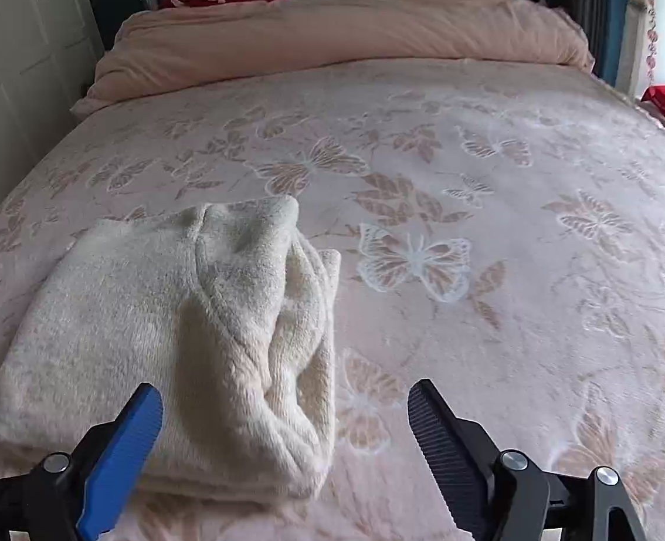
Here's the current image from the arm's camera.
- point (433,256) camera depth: 365 mm
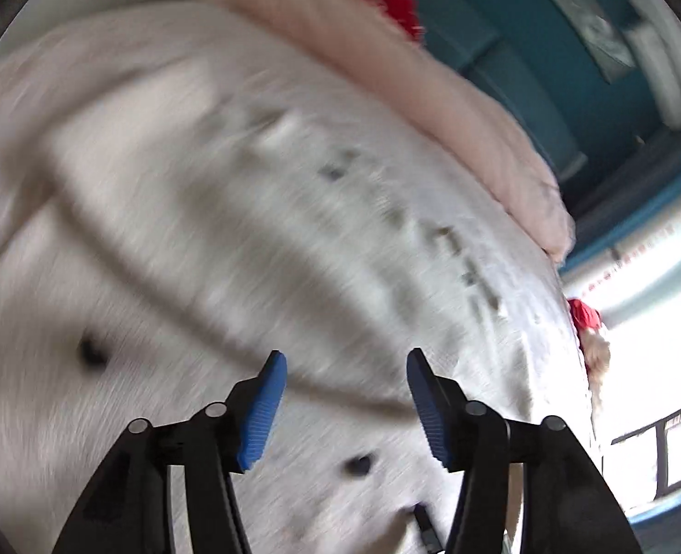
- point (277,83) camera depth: 341 mm
